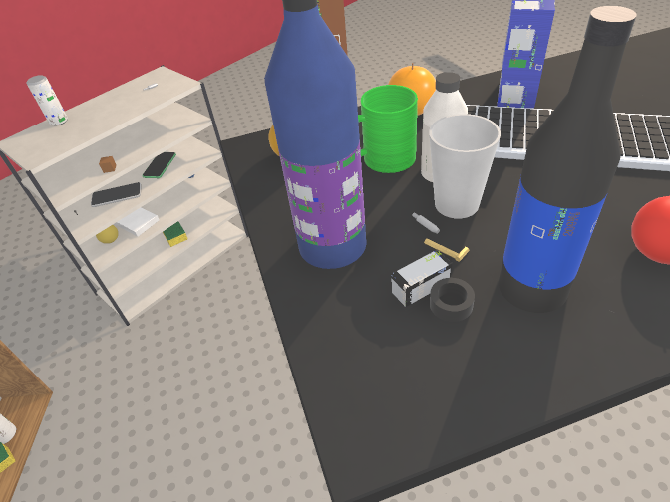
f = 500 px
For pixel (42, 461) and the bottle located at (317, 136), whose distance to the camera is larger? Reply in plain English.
Pixel (42, 461), it's more distant.
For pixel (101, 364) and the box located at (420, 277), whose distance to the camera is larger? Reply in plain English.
Pixel (101, 364), it's more distant.
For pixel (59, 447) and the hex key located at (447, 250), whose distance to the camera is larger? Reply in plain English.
Pixel (59, 447), it's more distant.
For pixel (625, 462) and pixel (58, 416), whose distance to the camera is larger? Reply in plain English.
Pixel (58, 416), it's more distant.
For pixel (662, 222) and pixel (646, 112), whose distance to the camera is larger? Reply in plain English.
Pixel (646, 112), it's more distant.
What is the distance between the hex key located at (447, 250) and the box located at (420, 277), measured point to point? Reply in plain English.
My estimate is 0.082 m.
